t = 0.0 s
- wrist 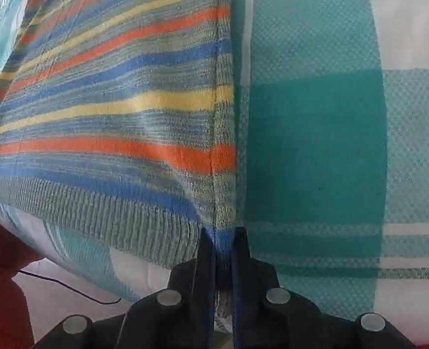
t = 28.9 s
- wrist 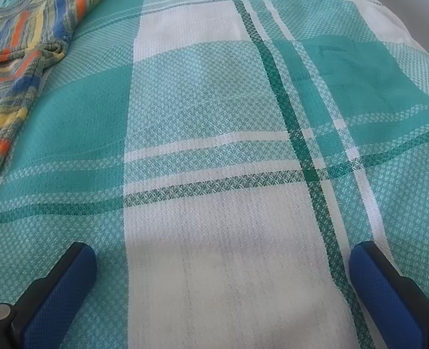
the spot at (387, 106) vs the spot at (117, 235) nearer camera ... the spot at (117, 235)
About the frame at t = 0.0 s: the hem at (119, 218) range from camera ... 19.0 centimetres
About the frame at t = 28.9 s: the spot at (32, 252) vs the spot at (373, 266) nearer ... the spot at (373, 266)
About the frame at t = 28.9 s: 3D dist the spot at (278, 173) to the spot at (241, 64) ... 7.5 centimetres
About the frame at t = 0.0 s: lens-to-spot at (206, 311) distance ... 7.7 centimetres
